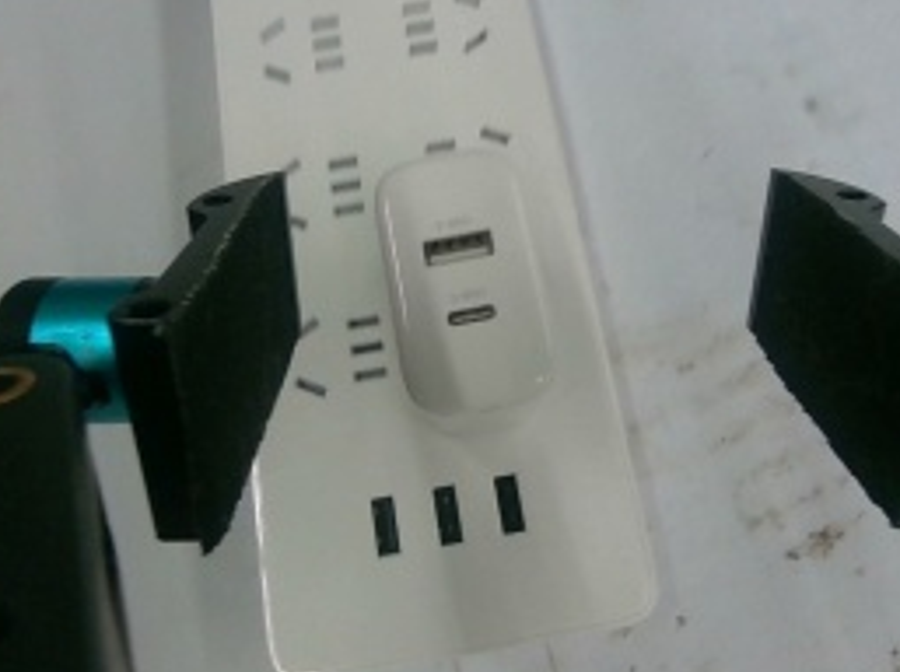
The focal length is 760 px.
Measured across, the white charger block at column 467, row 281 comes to 0.035 m.
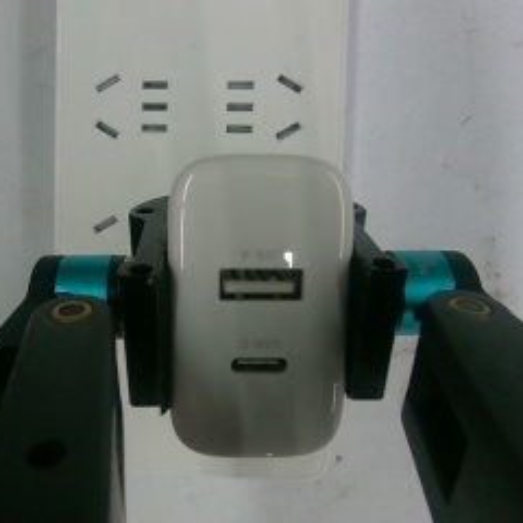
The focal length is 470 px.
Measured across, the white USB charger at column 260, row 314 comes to 0.034 m.
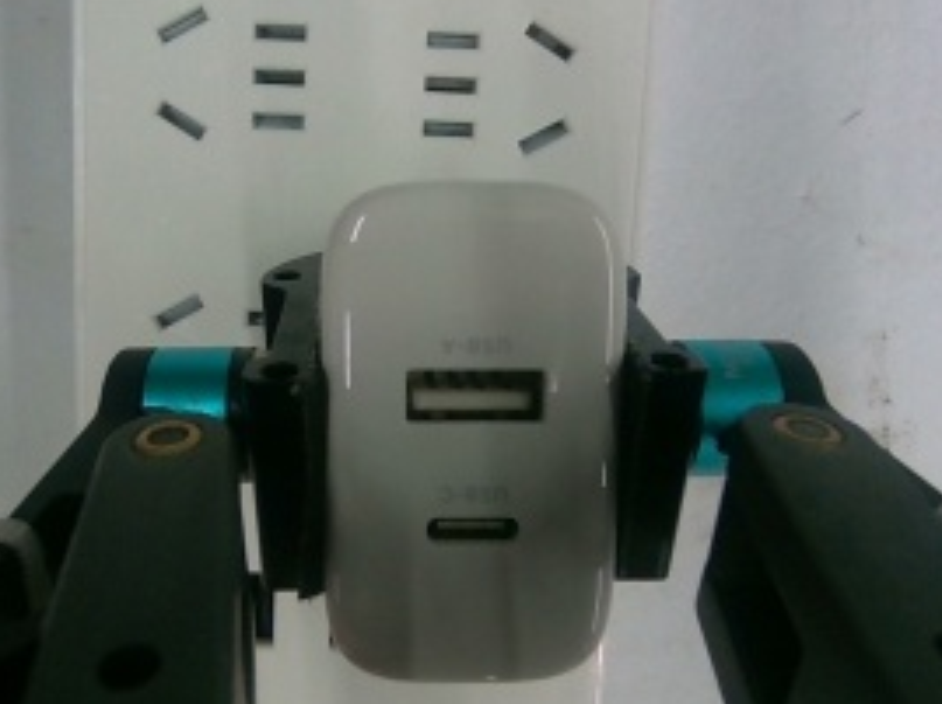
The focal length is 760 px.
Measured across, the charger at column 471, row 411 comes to 0.033 m.
